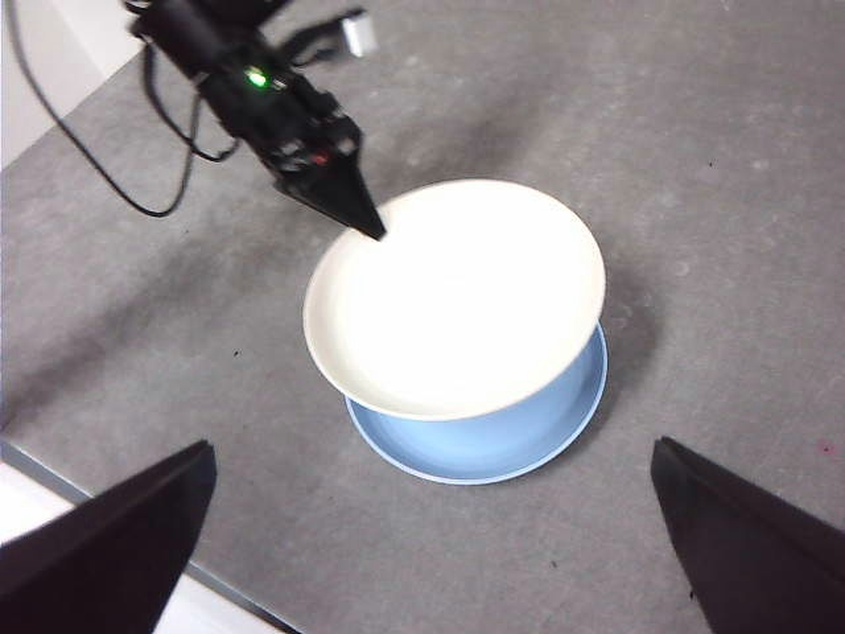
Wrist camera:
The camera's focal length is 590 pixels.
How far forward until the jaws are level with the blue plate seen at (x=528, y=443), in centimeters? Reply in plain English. The fingertips would draw level with the blue plate seen at (x=528, y=443) after a forward move of 25.6 centimeters.
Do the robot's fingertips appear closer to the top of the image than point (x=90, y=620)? Yes.
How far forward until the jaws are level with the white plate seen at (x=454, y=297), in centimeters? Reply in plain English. The fingertips would draw level with the white plate seen at (x=454, y=297) after a forward move of 28.7 centimeters.
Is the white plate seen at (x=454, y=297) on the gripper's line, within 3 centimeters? no
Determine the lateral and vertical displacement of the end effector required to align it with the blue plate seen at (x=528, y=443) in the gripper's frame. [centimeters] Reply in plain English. The sideways and vertical offset from the gripper's axis to the blue plate seen at (x=528, y=443) is 6.7 centimeters to the right and 16.5 centimeters down.
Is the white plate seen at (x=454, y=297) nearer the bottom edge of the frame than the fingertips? No.
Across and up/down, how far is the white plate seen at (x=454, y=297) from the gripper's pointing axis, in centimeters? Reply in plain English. The alignment correction needed for the white plate seen at (x=454, y=297) in the end effector's frame is 1.5 centimeters to the right and 6.7 centimeters down.
